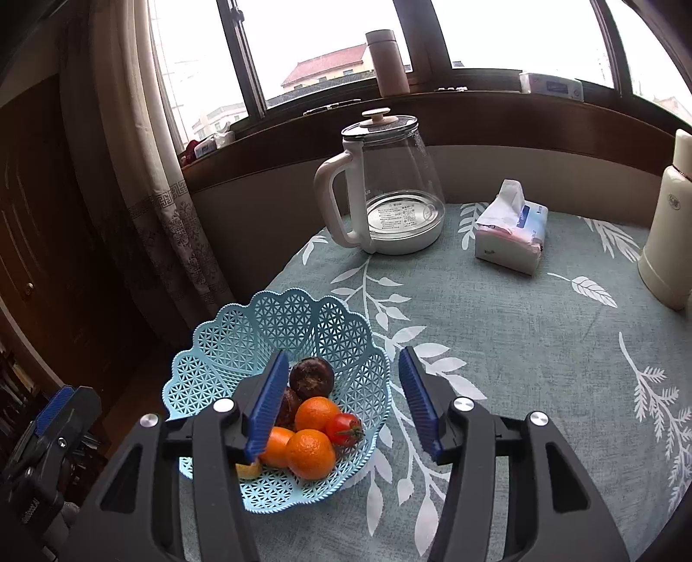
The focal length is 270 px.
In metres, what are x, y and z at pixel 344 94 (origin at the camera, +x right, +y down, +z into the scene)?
(0.003, -0.485, 0.549)

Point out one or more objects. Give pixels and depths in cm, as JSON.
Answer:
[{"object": "red tomato", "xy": [344, 428], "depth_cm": 17.4}, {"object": "light blue basket", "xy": [337, 333], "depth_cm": 25.9}]

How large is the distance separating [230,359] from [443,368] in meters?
0.223

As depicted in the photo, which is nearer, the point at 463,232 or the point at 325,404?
the point at 325,404

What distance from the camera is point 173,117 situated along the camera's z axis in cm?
81.8

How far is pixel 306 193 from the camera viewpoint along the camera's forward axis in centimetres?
66.6

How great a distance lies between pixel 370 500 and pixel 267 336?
0.652 feet

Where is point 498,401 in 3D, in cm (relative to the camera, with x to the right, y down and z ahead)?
(13.6, 10.2, 18.9)

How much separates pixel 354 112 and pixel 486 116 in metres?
0.277

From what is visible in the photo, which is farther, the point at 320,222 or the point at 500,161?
the point at 320,222

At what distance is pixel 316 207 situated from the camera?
68.3cm

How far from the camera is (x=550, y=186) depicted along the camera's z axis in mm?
398

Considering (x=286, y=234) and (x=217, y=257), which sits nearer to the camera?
(x=286, y=234)

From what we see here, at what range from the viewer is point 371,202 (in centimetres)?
37.1

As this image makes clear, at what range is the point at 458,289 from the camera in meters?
0.297

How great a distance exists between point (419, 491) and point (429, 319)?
178 millimetres

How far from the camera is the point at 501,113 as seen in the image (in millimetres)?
364

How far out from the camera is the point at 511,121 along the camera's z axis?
364mm
